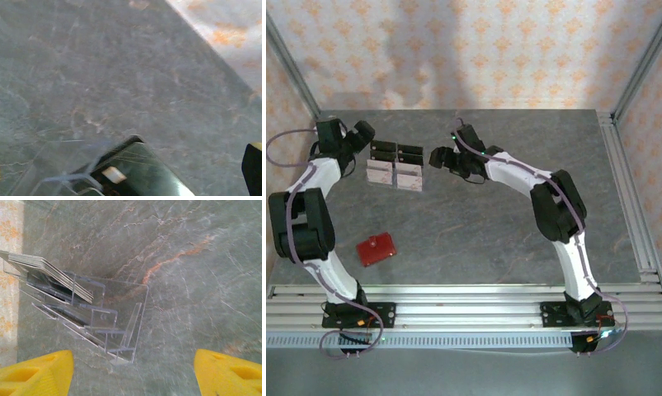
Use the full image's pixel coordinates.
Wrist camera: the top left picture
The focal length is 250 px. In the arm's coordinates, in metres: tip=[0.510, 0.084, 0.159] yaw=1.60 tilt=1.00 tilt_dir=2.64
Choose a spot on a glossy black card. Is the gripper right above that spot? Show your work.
Glossy black card: at (151, 177)
Going straight down, the gripper lands at: (13, 156)
Gap right in the picture ~ 0.050 m
Gap up in the picture ~ -0.012 m
Picture right, in the arm's axes = (cos(yaw), sin(yaw)) = (cos(1.60), sin(1.60)) = (-0.029, 1.000)
Picture up, in the arm's axes = (-sin(yaw), cos(yaw)) = (-1.000, -0.029)
Move = gap right * picture right + gap up * picture up = 0.050 * (-0.029, 1.000) + (-0.012) * (-1.000, -0.029) = (0.011, 0.050) m
Target = tip + move = (0.510, 0.084) + (0.011, 0.050) = (0.521, 0.134) m
Length of the move = sqrt(0.011**2 + 0.050**2) = 0.051 m
Lined up (within 0.02 m)? 0.051 >= 0.02, so no
